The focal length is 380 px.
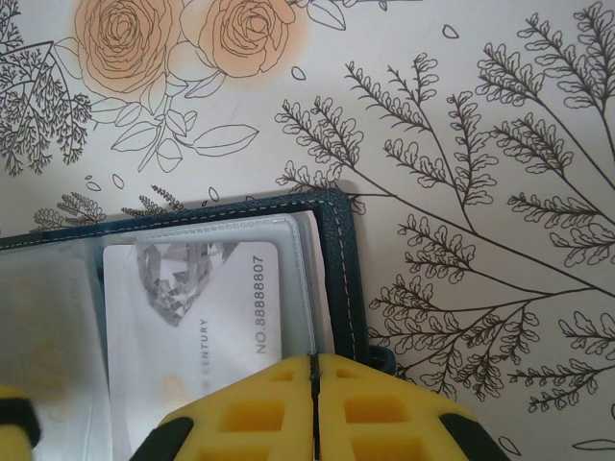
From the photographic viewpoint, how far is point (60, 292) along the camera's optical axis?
117mm

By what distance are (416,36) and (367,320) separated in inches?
2.78

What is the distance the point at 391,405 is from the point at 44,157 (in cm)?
13.3

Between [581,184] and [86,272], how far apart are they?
0.133 metres

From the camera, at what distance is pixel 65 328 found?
0.382 feet

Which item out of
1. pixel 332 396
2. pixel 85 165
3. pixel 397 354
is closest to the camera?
pixel 332 396

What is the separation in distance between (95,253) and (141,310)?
0.025 meters

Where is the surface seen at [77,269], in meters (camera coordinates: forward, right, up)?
(0.114, -0.072, -0.012)

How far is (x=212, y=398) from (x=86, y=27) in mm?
119

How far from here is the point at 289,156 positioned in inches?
3.93

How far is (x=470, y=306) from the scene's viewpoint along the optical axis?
0.292 feet

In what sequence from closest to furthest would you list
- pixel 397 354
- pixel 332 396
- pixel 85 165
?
pixel 332 396 < pixel 397 354 < pixel 85 165

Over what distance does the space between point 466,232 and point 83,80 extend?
124 millimetres

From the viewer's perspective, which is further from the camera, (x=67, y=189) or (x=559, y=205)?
(x=67, y=189)

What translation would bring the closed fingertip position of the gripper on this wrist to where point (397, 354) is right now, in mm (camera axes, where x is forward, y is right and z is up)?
(2, 21, 4)

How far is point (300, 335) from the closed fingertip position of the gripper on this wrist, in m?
0.010

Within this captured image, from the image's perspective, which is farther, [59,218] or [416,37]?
[59,218]

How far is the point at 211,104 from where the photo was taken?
10.6 centimetres

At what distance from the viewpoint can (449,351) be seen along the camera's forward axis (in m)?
0.091

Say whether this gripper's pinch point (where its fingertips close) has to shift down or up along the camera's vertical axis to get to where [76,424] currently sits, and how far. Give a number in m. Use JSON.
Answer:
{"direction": "down", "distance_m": 0.026}

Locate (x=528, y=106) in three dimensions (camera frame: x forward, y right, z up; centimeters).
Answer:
(8.3, 4.9, 2.8)

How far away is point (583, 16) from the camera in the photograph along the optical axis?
7.8 centimetres

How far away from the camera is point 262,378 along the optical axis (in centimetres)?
7.6

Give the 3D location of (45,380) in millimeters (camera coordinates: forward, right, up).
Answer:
(121, -86, -49)

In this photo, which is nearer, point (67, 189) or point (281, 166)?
point (281, 166)

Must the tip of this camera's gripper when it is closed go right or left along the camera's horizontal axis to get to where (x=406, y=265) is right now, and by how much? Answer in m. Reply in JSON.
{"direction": "right", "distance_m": 0.023}

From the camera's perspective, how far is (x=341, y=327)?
0.306 feet
